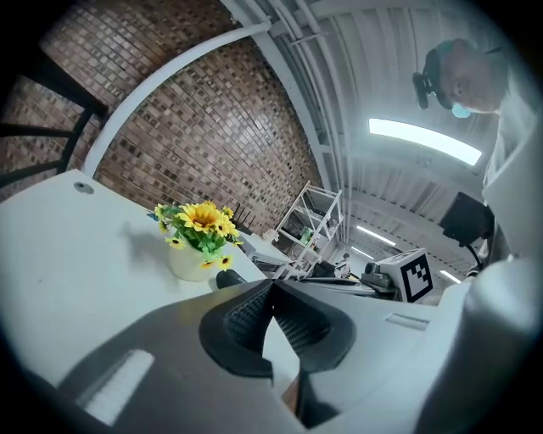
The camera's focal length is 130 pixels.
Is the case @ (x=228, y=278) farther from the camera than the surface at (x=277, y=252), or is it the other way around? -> The surface at (x=277, y=252).
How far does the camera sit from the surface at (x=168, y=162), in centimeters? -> 77.8 centimeters.
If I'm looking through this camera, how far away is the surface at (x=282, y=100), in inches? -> 46.3 inches.
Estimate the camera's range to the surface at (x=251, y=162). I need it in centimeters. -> 128.3 centimeters.
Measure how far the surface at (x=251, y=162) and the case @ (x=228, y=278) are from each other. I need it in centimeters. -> 123.3 centimeters.
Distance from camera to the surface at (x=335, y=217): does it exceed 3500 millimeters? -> No.
